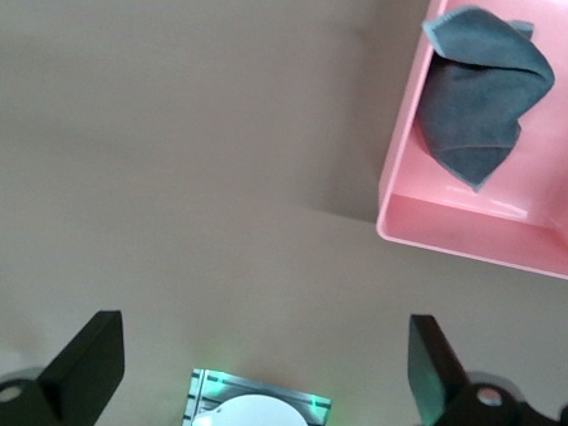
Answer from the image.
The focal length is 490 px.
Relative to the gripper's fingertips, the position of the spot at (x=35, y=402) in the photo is lower.
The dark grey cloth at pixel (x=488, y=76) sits 0.357 metres from the gripper's fingertips.
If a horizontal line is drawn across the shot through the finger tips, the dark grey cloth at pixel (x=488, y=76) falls above it.
